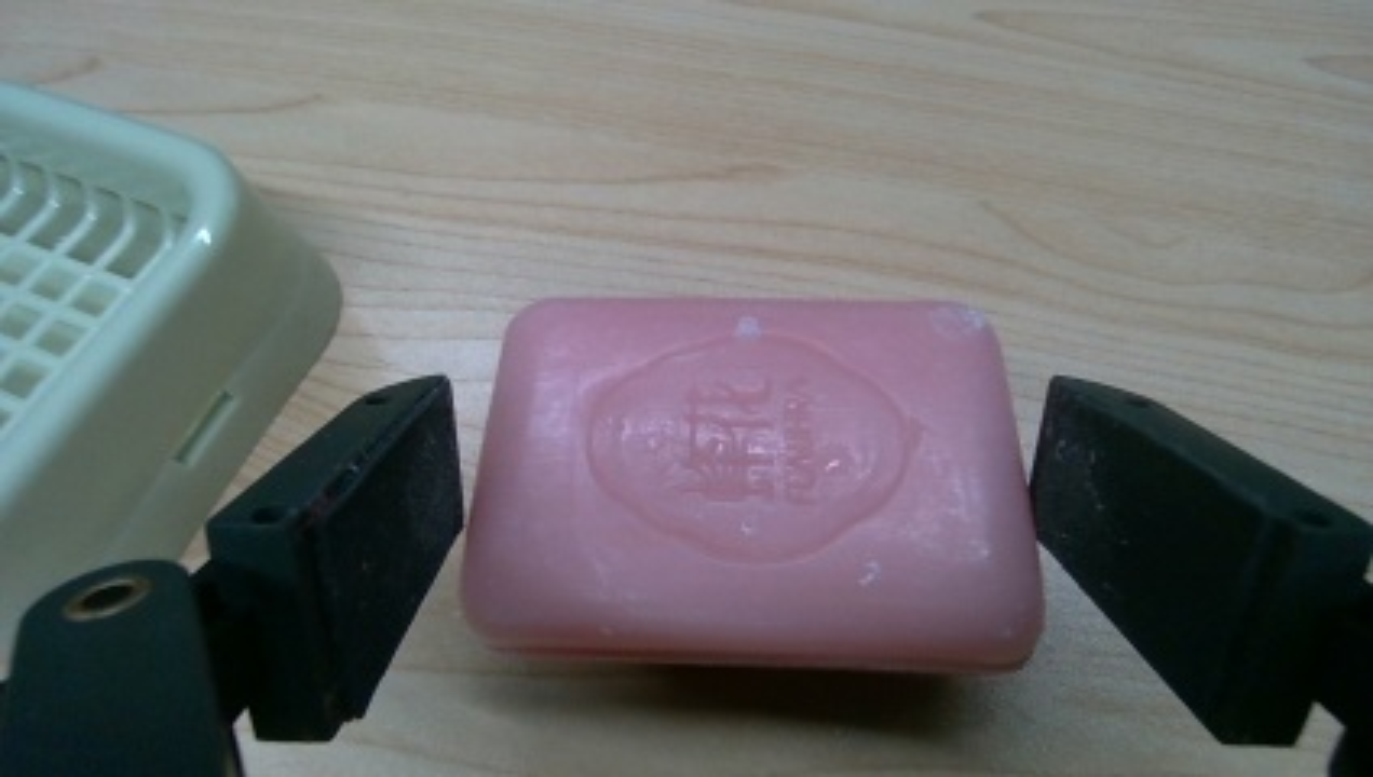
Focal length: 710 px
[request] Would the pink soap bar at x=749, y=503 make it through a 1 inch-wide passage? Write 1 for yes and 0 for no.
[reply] 0
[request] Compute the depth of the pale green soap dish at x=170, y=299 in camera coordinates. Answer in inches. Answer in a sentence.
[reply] Relative to the camera, the pale green soap dish at x=170, y=299 sits at a depth of 4.2 inches.
